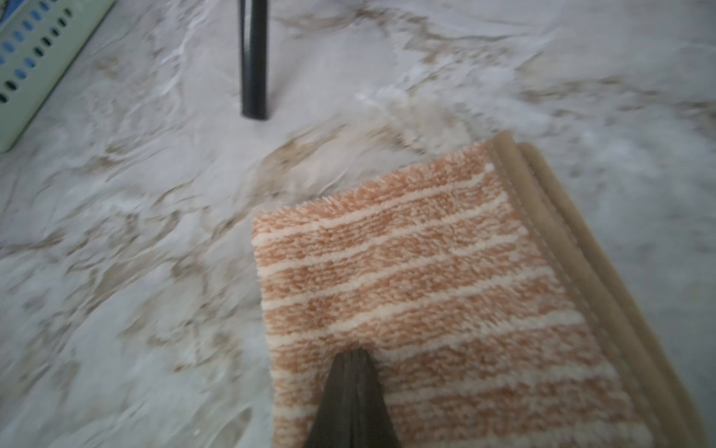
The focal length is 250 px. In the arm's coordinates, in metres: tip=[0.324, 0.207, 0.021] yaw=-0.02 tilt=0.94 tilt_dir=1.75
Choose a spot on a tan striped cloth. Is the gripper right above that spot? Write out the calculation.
Tan striped cloth: pixel (414, 268)
Where the gripper would land: (358, 364)
Error right in the image: about 0.025 m
Error up in the image: about 0.034 m
Image right, in the arm's axes = (cos(yaw), sin(yaw)) = (cos(-0.02), sin(-0.02)) = (1.000, -0.020)
Image up, in the arm's axes = (-sin(yaw), cos(yaw)) = (0.020, 1.000)
Move = error right * image right + error up * image up = 0.025 * (1.000, -0.020) + 0.034 * (0.020, 1.000) = (0.026, 0.034) m
Target = tip + move = (0.324, 0.207) + (0.026, 0.034) = (0.350, 0.241) m
Length of the move = sqrt(0.026^2 + 0.034^2) = 0.043 m
Lined up (within 0.02 m)? 0.043 >= 0.02, so no
